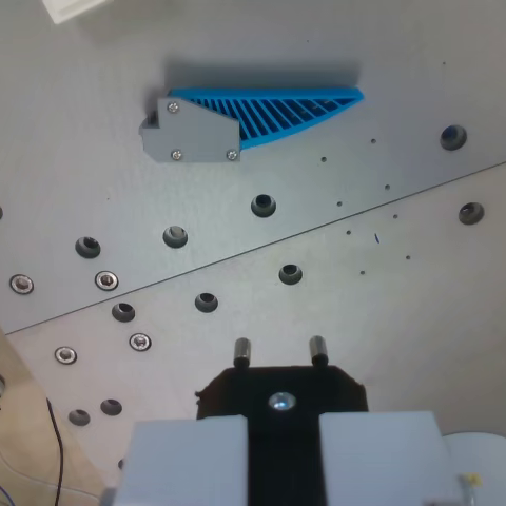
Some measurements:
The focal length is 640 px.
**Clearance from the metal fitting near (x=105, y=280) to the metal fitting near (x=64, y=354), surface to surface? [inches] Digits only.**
2.5

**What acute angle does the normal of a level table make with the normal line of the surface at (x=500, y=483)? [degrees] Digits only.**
9

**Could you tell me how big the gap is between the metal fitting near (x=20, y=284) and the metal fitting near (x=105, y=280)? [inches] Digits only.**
1.9

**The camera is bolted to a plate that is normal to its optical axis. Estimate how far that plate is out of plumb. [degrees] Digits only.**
64

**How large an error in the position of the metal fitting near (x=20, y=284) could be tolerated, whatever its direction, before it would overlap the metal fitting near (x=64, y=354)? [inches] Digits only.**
2.1

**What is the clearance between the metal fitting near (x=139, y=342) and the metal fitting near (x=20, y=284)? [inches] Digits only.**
3.3

